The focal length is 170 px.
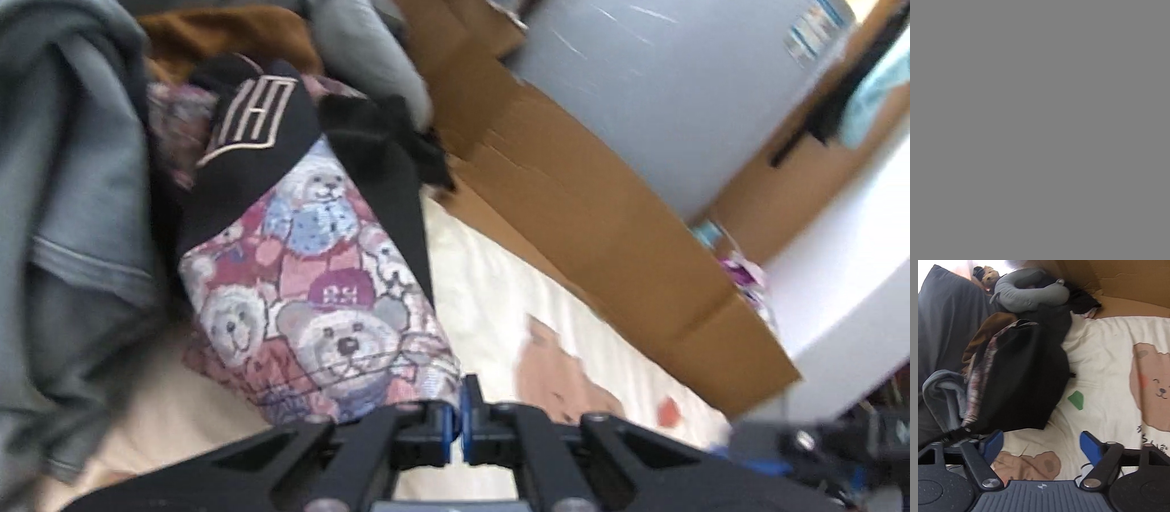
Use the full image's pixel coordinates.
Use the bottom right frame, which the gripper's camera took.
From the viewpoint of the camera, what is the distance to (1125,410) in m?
0.345

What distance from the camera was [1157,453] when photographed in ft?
0.232

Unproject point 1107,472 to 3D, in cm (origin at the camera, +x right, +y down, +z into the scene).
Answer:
(2.6, 3.6, 6.2)

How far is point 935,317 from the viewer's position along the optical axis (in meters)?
0.506

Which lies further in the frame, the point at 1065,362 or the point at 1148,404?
the point at 1065,362

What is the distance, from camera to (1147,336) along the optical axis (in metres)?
0.388

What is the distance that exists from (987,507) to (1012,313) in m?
0.621

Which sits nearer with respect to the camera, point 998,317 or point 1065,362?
point 1065,362

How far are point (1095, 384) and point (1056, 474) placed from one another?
23.7 cm

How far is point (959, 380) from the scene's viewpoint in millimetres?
452

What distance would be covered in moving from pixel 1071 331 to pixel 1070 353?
75 mm

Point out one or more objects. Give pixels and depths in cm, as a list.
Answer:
- bedsheet (1109, 347): 43.9 cm

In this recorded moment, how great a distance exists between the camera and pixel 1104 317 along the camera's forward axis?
510 mm

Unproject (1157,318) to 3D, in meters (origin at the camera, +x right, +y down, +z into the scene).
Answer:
(0.328, -0.199, 0.392)

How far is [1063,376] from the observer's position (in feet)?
1.449

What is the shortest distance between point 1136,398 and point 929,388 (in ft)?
1.708

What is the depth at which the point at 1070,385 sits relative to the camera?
18.13 inches

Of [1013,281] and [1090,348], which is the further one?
[1013,281]
